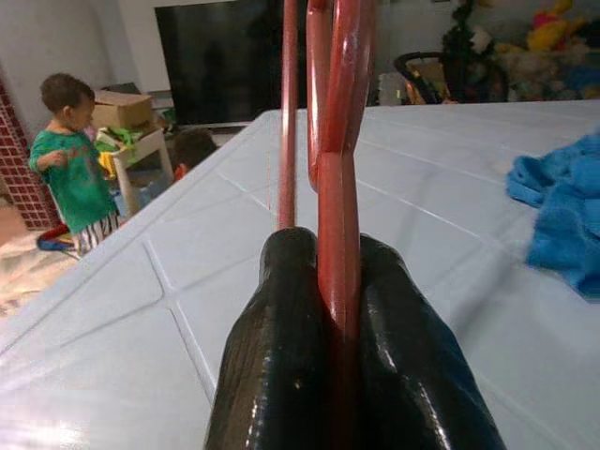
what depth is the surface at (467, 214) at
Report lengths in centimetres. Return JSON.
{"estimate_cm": 34.1}
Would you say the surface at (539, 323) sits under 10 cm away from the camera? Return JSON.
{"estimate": false}
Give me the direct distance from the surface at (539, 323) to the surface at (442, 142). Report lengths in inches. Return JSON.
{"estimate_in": 14.8}
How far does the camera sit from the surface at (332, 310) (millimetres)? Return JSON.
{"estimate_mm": 66}
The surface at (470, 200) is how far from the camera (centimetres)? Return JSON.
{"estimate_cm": 36.8}
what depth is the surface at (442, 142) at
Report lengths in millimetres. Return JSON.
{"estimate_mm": 544}
